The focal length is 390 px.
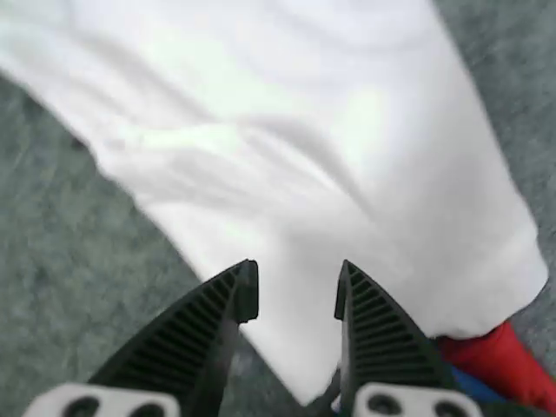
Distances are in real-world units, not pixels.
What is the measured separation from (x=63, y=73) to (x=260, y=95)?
0.072 metres

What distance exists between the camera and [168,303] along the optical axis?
0.174 m

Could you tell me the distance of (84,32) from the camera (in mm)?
140

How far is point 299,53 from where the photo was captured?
0.154m

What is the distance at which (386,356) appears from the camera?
8.8cm

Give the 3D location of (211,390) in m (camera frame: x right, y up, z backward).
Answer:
(-0.017, -0.041, -0.089)

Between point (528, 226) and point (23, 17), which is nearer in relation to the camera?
point (23, 17)

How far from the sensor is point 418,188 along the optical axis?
0.574ft

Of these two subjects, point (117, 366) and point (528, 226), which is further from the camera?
point (528, 226)

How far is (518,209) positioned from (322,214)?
8.1cm

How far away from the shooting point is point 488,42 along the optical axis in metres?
0.166

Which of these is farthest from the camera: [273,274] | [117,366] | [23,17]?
[273,274]

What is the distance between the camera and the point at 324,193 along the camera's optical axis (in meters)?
0.173

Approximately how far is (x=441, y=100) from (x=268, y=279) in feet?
0.355

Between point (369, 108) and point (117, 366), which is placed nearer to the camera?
point (117, 366)

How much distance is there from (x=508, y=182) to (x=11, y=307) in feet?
0.705

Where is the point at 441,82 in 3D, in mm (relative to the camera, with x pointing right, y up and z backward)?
(65, 53, -165)

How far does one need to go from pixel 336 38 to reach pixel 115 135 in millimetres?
94

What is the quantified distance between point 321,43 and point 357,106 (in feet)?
0.095

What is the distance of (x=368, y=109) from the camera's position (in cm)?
16.4

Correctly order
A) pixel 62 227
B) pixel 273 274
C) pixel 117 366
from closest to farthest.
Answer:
pixel 117 366
pixel 62 227
pixel 273 274

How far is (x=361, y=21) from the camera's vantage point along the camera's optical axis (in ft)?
0.508

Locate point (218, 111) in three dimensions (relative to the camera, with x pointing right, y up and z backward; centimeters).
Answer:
(-2.7, 3.9, -15.5)
